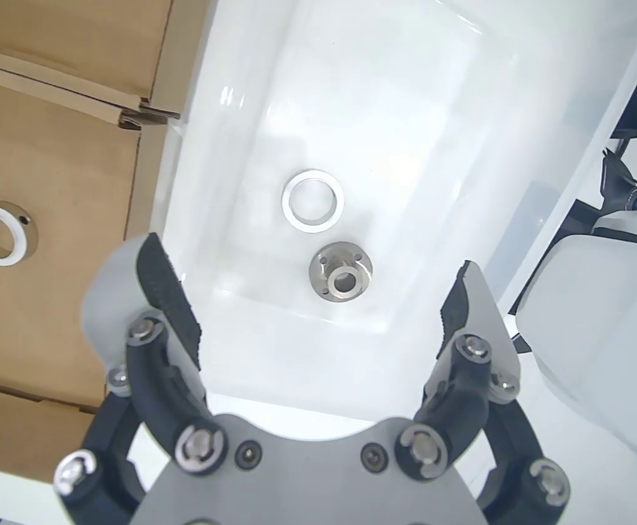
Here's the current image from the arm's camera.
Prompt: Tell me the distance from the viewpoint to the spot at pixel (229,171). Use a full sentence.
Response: From the lens, the spot at pixel (229,171) is about 22.3 cm away.

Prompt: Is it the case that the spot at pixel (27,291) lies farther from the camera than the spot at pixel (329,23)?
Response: Yes.

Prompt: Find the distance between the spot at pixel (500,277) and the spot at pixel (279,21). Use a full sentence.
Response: Taking depth into account, the spot at pixel (500,277) and the spot at pixel (279,21) are 29.7 cm apart.

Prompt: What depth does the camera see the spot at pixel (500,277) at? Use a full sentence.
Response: The depth at the spot at pixel (500,277) is 29.9 cm.

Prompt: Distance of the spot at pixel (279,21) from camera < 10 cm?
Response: No.

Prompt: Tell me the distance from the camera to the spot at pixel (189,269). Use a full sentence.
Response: From the viewpoint of this photo, the spot at pixel (189,269) is 24.9 cm away.

